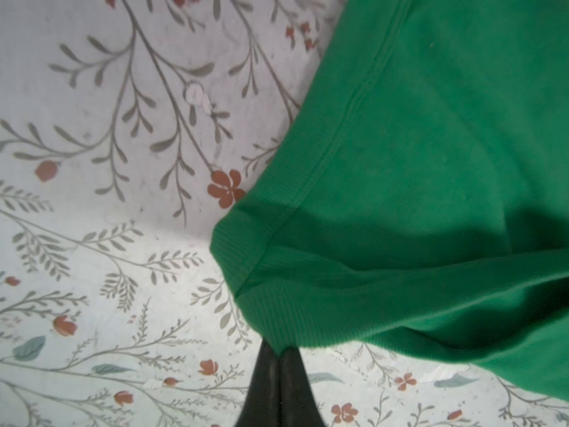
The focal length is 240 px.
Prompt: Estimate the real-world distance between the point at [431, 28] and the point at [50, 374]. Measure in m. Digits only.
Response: 0.255

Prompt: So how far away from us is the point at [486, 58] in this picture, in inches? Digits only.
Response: 3.9

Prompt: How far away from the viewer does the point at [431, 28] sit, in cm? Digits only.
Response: 9.5

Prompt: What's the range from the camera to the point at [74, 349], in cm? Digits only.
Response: 13.4

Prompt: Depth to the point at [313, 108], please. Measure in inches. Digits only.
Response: 4.0

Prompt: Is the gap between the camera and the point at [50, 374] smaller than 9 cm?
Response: nope

